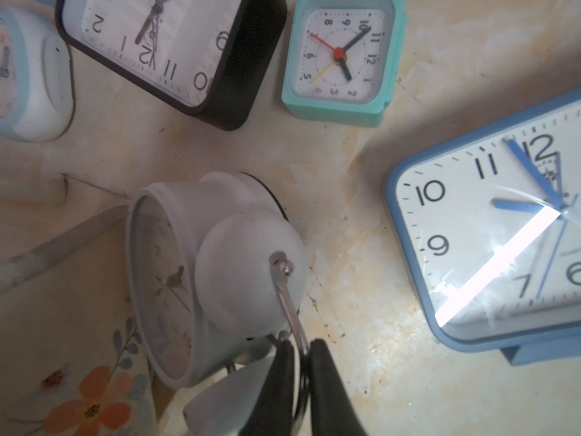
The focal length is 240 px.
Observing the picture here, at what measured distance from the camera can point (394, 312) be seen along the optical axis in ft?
0.547

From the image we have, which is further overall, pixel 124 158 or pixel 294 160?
pixel 124 158

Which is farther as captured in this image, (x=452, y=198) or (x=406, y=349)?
(x=406, y=349)

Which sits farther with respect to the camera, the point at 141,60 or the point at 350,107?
the point at 141,60

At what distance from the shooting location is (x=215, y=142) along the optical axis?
0.640ft

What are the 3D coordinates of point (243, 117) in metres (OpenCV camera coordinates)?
(-0.034, -0.070, 0.181)

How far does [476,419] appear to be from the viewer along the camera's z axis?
0.518 ft

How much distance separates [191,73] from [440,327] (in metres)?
0.205

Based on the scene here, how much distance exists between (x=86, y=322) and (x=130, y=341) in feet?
0.115

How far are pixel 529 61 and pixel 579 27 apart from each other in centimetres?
2.5

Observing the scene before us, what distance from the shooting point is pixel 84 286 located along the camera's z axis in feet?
0.491

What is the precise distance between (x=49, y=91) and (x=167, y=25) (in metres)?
0.137

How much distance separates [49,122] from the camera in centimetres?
22.4

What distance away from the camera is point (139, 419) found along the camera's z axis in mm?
162

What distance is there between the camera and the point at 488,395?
0.506 ft

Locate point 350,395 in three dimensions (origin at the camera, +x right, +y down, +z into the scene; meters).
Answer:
(0.045, 0.125, 0.184)

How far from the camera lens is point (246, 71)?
0.159 metres
